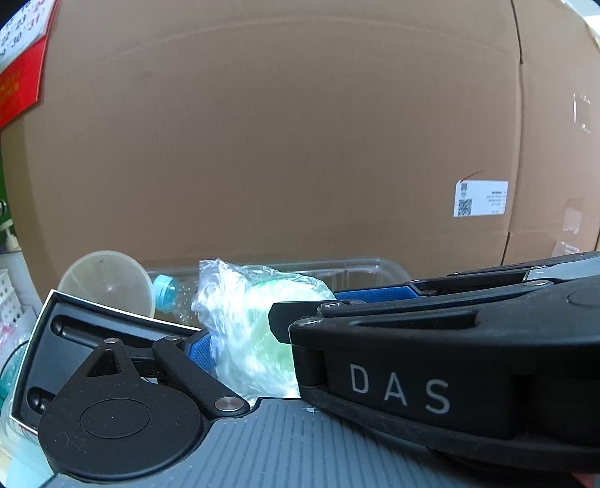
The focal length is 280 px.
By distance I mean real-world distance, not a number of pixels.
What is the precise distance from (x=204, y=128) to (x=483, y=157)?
0.275 meters

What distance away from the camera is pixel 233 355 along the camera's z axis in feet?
0.399

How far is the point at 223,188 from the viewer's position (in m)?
0.238

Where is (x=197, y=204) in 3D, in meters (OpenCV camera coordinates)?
(-0.103, -0.046, 0.242)

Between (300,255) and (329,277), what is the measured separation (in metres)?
0.036

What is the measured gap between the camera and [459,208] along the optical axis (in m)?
0.269

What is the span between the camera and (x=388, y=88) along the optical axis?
8.31 inches

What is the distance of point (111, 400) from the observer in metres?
0.051

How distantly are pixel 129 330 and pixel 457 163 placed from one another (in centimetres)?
31.1

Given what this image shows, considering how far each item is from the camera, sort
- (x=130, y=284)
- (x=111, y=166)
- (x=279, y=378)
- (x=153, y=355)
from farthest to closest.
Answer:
(x=111, y=166) > (x=130, y=284) > (x=279, y=378) > (x=153, y=355)

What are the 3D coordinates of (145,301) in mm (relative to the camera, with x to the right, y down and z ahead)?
(-128, 36, 191)

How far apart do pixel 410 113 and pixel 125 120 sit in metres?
0.264

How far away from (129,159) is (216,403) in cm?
24.8

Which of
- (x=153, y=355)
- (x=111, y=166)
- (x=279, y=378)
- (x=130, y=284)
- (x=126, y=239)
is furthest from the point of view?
(x=126, y=239)

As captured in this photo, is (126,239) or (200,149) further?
(126,239)

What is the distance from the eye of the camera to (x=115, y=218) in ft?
0.776

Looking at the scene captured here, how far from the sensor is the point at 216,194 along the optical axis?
0.787 feet

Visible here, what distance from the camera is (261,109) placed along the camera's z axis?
21.2 cm

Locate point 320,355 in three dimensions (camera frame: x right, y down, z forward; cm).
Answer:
(0.2, 2.2, 6.0)

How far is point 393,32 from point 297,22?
0.282ft

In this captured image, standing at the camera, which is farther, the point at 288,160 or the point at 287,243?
the point at 287,243

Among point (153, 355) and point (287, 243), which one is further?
point (287, 243)

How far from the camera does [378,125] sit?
226 mm
